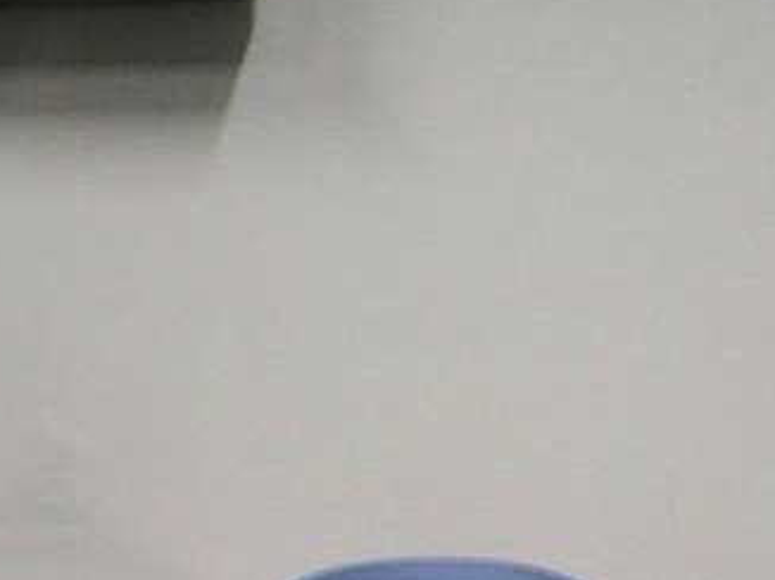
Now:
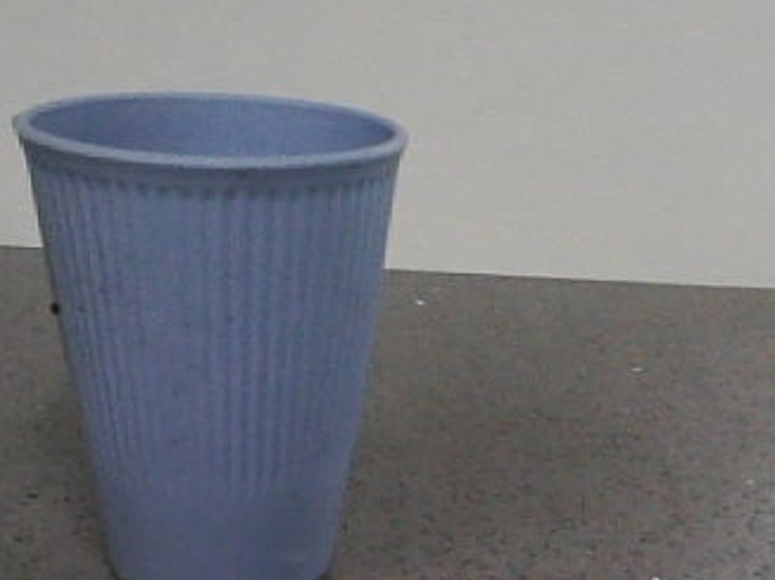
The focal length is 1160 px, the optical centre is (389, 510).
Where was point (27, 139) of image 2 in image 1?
out of view
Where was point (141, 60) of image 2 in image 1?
[338, 477]
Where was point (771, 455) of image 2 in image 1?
out of view
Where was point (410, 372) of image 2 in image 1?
out of view
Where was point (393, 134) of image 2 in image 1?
out of view
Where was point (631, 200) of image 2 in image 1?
out of view
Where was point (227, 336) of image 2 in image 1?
out of view
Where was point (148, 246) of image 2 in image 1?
out of view
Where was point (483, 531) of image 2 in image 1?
out of view
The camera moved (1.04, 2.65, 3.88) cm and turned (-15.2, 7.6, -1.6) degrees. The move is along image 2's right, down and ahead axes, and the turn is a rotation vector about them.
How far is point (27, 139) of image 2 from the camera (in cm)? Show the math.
In image 1: out of view, so can't triangulate
Depth by eye ~ 22.9 cm
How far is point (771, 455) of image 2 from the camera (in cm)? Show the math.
In image 1: out of view, so can't triangulate
Depth by eye ~ 38.4 cm
